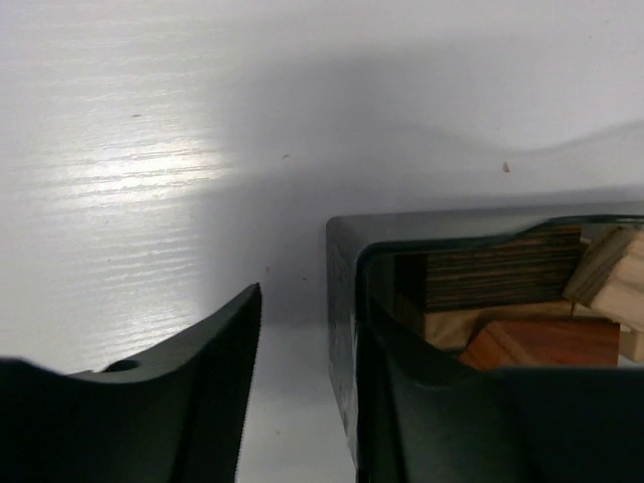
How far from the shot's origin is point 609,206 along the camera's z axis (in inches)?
6.41

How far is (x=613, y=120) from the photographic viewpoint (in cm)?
16.5

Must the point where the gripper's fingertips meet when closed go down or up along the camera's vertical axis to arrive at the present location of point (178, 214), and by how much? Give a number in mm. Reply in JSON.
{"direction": "up", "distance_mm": 29}

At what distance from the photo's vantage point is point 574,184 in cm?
16.9

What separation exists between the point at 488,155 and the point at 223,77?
108 mm

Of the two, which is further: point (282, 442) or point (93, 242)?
point (282, 442)

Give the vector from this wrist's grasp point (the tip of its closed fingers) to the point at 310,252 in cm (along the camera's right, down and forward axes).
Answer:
(0.2, -1.4, 0.9)

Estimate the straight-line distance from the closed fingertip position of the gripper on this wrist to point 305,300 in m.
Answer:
0.015

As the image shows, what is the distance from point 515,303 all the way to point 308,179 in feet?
0.293

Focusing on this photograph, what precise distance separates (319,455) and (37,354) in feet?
0.414

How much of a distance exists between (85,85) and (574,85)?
0.186 meters

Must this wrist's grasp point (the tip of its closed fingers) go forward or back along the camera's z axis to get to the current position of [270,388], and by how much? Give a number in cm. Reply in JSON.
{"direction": "forward", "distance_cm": 2.0}

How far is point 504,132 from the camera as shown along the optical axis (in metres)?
0.159

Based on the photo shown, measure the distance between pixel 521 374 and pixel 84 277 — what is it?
6.13 inches

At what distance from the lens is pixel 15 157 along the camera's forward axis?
134 millimetres

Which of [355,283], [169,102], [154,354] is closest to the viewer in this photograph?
[154,354]

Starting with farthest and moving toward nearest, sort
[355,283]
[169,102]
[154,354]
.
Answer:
[169,102]
[355,283]
[154,354]

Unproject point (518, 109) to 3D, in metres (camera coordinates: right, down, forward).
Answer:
(0.080, -0.055, 0.158)

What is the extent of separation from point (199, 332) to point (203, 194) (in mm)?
67

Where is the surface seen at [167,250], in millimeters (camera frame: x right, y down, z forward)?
(-58, 2, 150)

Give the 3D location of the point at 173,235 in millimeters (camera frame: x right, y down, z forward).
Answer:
(-56, -3, 149)

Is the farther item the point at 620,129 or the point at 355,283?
the point at 620,129

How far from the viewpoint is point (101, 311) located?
0.496 ft

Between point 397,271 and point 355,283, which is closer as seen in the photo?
point 355,283

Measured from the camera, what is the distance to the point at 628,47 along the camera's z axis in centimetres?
15.9

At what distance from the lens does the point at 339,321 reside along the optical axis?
140 mm

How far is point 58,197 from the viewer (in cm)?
13.9
